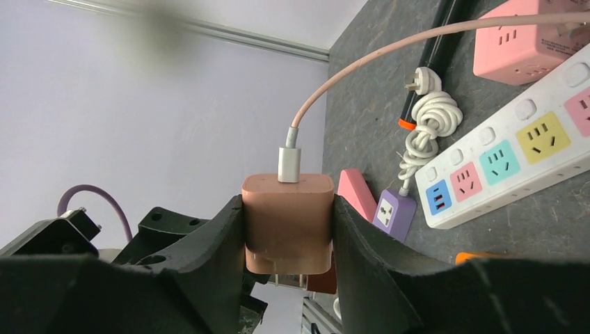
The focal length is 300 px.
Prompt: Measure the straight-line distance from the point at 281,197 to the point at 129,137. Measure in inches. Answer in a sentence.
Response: The Euclidean distance from the point at 281,197 to the point at 129,137 measures 30.4 inches.

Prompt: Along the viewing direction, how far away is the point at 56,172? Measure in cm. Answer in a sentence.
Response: Measured from the camera, the point at 56,172 is 72.0 centimeters away.

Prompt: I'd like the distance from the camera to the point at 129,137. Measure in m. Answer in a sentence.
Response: The point at 129,137 lies at roughly 0.771 meters from the camera.

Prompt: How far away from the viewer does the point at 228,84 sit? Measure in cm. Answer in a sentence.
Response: From the lens, the point at 228,84 is about 85.6 centimeters away.

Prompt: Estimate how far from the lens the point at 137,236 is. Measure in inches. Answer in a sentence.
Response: The z-distance from the camera to the point at 137,236 is 8.5 inches.

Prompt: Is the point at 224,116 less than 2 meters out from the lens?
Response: Yep.

